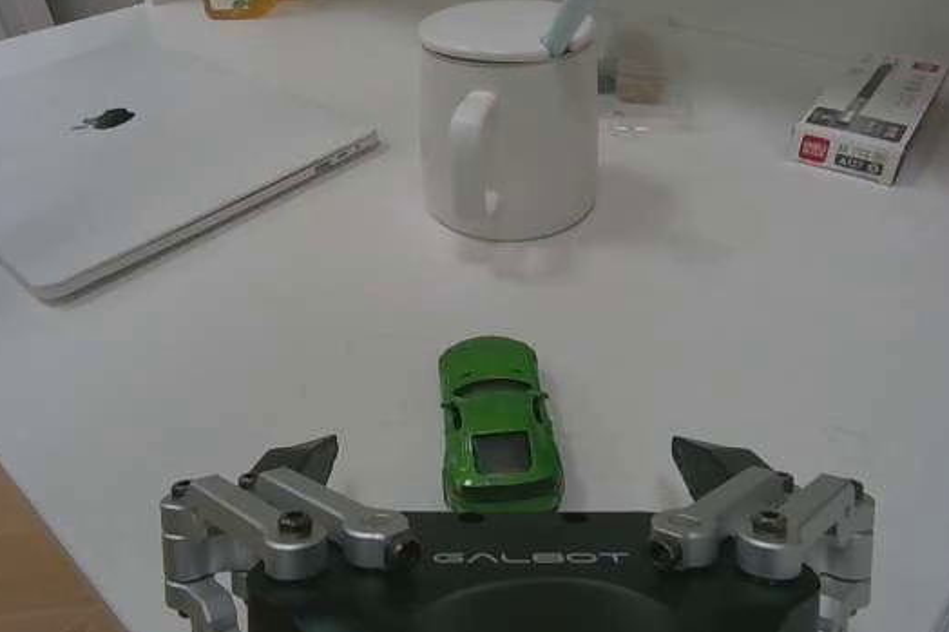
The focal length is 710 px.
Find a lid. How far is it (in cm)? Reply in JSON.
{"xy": [489, 28], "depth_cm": 32.5}
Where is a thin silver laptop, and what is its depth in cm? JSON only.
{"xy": [115, 156], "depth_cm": 42.6}
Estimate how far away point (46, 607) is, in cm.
96.2
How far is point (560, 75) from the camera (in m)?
0.31
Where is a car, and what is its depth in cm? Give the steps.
Position in the image: (497, 421)
Edge pixels: (444, 426), (551, 423)
Size in pixels = sqrt((551 - 444)^2 + (426 - 423)^2) = 107 px
Real size: about 3.6 cm
Depth = focal length * real size / size in pixels = 710 * 3.6 / 107 = 23.9 cm
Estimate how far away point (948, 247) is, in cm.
33.9
